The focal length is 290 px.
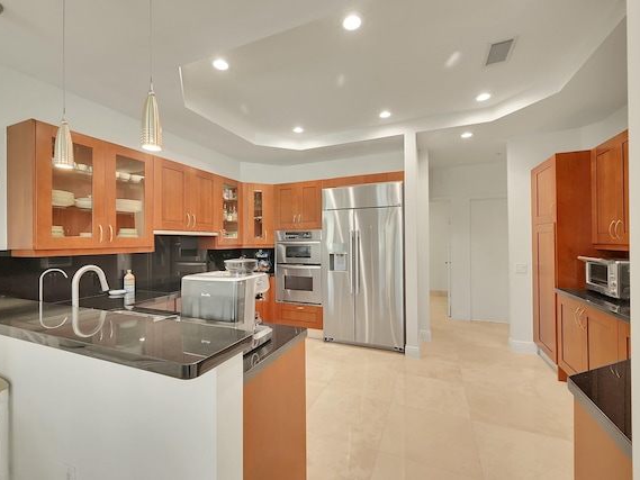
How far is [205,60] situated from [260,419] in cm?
246

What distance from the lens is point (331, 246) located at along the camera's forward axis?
394 cm

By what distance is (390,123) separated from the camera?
3.54m

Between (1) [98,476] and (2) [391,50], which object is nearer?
(1) [98,476]

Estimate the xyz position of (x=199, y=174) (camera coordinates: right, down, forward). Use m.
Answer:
(-1.42, -0.76, 3.39)

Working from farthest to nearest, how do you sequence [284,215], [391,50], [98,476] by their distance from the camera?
[284,215], [391,50], [98,476]

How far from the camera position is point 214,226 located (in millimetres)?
3611

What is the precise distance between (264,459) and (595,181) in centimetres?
349

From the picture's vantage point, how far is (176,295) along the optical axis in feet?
9.56

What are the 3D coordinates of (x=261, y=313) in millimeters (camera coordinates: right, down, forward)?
(-843, 1040, 4150)

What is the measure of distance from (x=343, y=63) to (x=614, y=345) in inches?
114

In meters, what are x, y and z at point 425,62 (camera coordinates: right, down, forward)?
(0.83, -1.40, 2.36)

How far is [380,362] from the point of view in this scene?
336 cm

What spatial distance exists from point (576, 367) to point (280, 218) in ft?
11.8

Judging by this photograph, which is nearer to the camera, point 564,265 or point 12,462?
point 12,462

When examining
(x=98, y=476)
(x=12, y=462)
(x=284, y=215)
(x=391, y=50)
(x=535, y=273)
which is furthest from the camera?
(x=284, y=215)

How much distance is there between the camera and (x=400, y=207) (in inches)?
141

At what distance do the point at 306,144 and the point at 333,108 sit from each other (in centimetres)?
94

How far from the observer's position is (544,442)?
2.06 m

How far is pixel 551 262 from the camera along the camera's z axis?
9.98 ft

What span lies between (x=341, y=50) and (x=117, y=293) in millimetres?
2829

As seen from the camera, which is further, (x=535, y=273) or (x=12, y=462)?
(x=535, y=273)

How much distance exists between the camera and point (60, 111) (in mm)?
2204
